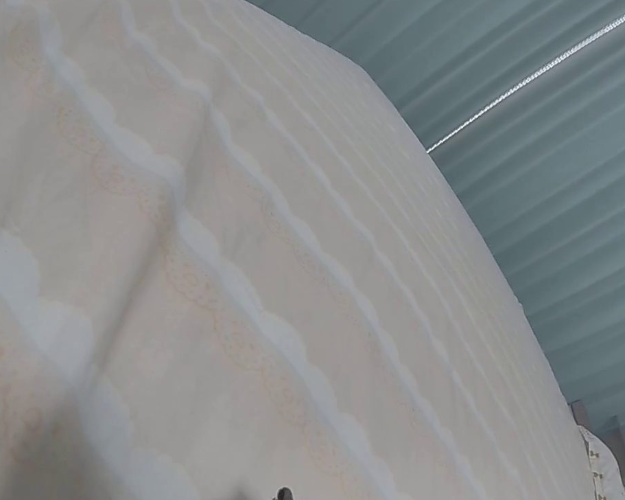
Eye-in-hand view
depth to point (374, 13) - 130.5 cm
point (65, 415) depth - 7.1 cm
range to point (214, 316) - 12.9 cm
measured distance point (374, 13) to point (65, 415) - 159.8 cm
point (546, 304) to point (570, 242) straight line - 27.1 cm
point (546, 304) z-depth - 132.0 cm
